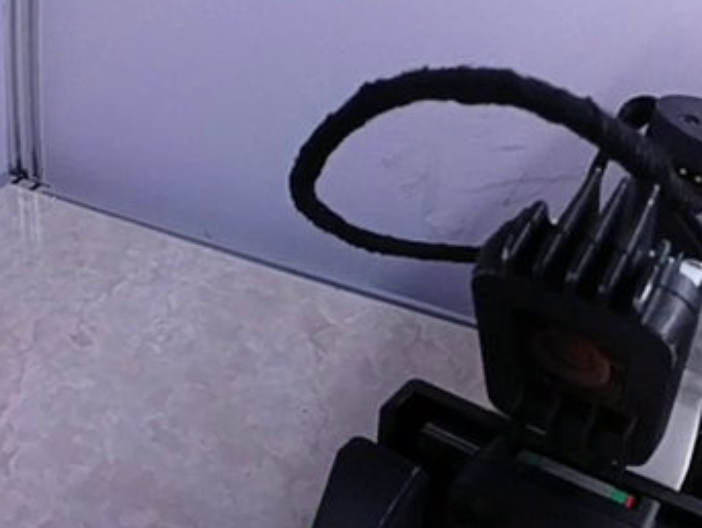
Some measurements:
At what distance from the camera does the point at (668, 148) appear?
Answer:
18.6 cm from the camera.
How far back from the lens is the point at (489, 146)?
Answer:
66.6 cm from the camera.
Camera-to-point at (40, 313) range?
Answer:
Somewhere near 59.5 cm.
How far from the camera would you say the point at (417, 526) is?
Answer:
Looks like 16.4 cm.
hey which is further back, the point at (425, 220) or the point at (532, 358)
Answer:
The point at (425, 220) lies farther out.
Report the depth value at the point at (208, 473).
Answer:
Close to 48.4 cm.
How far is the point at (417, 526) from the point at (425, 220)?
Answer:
Roughly 57.5 cm in a straight line.
